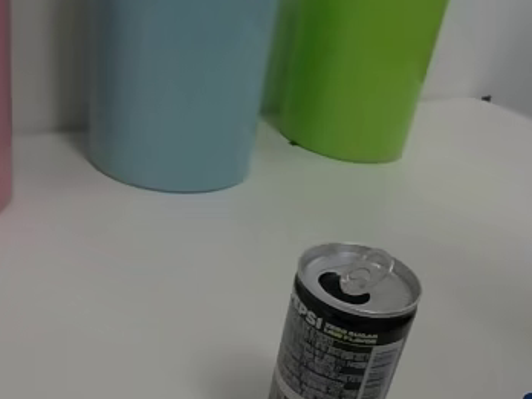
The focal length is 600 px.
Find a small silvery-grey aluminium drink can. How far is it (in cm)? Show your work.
Position in the image: (346, 327)
Opposite edges: (279, 350), (390, 380)
Apparent span = √((390 - 279)² + (380 - 350)²) = 115 px
Real span ≈ 4.9 cm
Distance = focal length × real span / apparent span = 600 × 4.9 / 115 = 25.6 cm
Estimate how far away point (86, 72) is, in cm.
57.2
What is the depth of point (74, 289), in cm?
37.5
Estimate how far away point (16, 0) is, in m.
0.504
